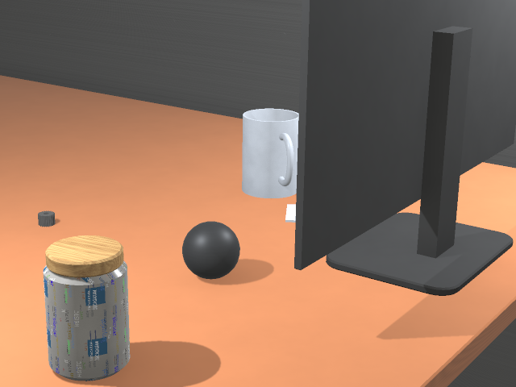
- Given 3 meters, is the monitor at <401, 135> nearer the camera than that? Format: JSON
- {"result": true}
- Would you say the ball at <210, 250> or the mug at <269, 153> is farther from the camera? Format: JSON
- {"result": "mug"}
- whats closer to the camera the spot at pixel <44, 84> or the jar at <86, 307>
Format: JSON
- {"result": "jar at <86, 307>"}
